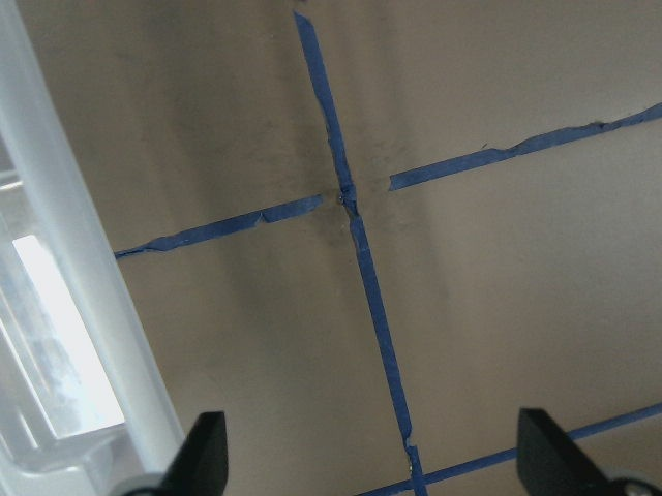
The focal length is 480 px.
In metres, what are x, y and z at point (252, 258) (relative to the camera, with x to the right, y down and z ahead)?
(-0.057, 0.009, 0.320)

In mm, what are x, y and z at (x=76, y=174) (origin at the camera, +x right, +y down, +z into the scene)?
(-161, -44, 294)

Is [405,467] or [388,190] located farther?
[405,467]

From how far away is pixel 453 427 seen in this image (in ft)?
1.224

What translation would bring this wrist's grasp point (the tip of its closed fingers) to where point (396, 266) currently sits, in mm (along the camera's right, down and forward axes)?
(31, -45, 174)

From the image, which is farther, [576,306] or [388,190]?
[576,306]

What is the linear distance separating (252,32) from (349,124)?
79 millimetres

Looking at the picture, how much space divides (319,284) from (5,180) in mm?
204

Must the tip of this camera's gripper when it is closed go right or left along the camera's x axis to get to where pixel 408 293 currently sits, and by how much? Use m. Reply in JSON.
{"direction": "right", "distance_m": 0.039}

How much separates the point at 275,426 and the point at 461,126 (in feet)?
0.824

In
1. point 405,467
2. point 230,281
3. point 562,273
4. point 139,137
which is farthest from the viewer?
point 405,467

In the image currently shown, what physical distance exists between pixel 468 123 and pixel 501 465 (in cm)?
27.4

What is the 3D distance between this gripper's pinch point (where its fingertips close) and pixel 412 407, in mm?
219

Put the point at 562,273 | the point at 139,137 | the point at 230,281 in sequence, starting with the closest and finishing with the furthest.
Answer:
the point at 139,137, the point at 230,281, the point at 562,273

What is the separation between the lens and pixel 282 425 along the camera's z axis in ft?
1.166

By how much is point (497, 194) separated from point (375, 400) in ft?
0.571

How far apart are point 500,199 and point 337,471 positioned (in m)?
0.240

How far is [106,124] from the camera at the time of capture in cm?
28.9

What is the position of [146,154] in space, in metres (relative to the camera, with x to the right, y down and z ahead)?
(-0.118, -0.056, 0.296)

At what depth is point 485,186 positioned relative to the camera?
326mm

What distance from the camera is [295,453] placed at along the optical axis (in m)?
0.363

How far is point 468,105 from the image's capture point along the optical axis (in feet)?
1.020

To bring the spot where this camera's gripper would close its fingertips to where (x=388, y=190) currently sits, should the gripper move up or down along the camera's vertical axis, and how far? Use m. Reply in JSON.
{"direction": "up", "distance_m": 0.096}

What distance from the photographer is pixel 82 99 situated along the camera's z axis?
28.4 cm

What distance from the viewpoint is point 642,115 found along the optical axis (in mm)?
325

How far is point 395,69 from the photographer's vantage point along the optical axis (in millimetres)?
300

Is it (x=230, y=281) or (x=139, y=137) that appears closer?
(x=139, y=137)
